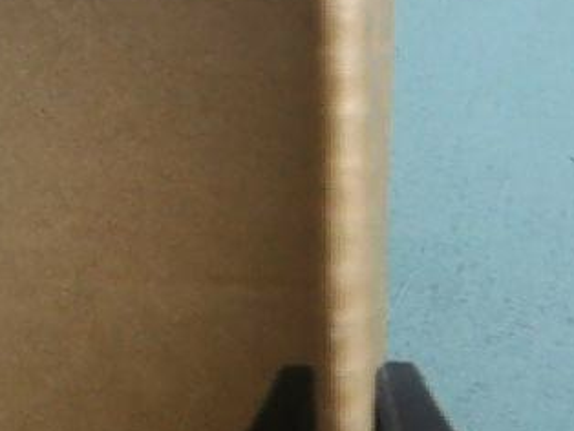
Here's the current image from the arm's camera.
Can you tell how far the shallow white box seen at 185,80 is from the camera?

no shallow white box in view

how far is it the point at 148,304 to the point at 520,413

approx. 23.1 cm

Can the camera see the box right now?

yes

